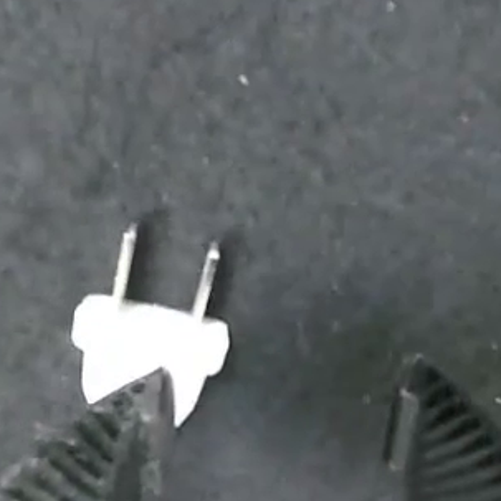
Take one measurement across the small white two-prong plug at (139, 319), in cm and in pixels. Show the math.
Actual size ≈ 2.5 cm
Edge pixels: (80, 303), (228, 343)
Apparent size = √((228 - 80)² + (343 - 303)²) = 153 px
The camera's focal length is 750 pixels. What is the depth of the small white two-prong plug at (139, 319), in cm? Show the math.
Depth = focal length · actual size / apparent size = 750 · 2.5 / 153 = 12.3 cm
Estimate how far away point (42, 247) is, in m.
0.119
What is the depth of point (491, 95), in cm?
11.1
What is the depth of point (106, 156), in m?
0.114
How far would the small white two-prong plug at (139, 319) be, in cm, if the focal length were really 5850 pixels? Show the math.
Depth = focal length · actual size / apparent size = 5850 · 2.5 / 153 = 95.6 cm
